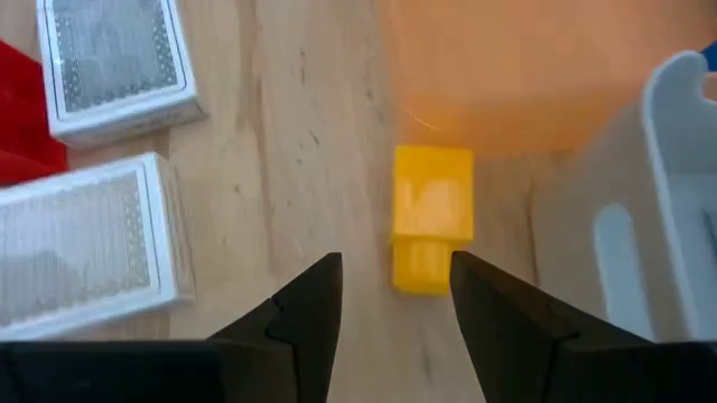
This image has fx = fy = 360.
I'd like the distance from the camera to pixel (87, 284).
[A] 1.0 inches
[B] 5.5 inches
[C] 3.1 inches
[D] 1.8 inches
B
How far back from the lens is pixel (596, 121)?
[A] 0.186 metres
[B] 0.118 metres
A
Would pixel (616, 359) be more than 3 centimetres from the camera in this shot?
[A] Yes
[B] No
A
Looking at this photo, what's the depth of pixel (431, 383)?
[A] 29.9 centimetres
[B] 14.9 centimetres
B
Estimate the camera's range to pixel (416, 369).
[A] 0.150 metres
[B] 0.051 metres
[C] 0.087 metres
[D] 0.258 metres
A
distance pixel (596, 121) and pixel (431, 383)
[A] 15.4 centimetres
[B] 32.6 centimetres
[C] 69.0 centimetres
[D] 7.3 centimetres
A
